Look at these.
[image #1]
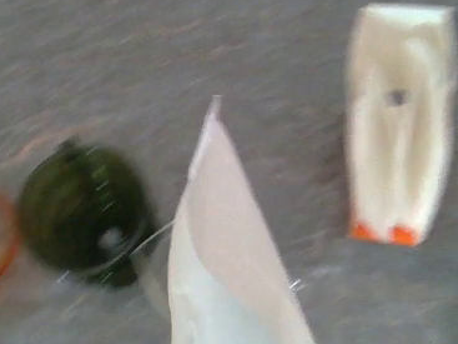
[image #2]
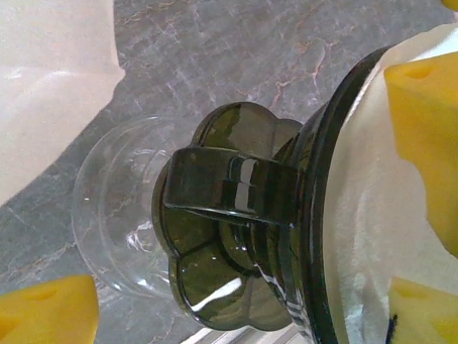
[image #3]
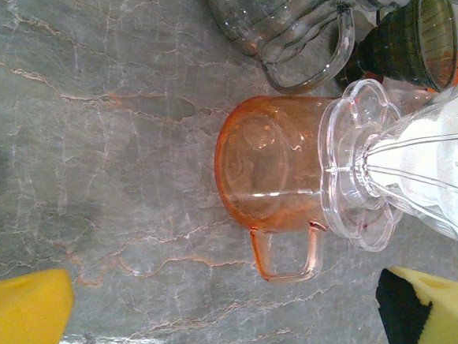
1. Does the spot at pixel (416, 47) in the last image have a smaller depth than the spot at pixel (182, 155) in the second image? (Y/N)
N.
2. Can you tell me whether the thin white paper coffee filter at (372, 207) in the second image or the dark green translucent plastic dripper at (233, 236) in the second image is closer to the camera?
The thin white paper coffee filter.
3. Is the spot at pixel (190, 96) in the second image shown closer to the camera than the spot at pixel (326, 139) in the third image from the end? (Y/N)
Y.
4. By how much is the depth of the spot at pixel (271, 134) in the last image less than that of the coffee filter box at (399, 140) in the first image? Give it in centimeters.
16.2 cm.
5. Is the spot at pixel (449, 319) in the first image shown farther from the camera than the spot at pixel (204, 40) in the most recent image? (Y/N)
Y.
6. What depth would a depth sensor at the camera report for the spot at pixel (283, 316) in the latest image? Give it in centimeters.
27.1 cm.
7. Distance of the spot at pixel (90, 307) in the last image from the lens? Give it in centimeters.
16.7 cm.
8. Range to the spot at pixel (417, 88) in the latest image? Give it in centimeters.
46.7 cm.
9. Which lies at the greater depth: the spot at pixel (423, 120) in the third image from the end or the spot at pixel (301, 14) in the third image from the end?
The spot at pixel (301, 14) in the third image from the end.
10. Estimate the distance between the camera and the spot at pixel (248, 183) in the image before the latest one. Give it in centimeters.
8.5 cm.
